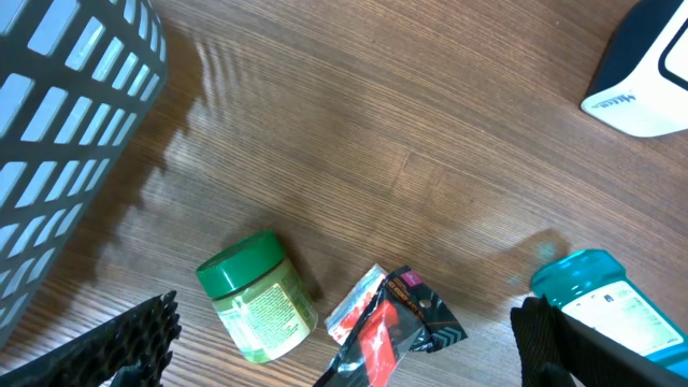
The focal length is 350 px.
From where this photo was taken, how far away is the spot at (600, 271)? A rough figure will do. About 300 millimetres from the camera.
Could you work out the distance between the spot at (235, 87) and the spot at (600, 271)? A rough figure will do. ~353 millimetres
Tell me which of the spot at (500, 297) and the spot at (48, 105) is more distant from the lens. I think the spot at (500, 297).
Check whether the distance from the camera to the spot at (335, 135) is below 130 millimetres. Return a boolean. false
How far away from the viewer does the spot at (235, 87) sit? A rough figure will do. About 296 millimetres.
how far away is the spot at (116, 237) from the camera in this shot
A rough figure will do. It's 289 millimetres away.
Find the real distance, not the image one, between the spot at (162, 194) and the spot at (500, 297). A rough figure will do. I'd say 332 millimetres.
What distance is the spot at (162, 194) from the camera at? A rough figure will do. 292 millimetres.
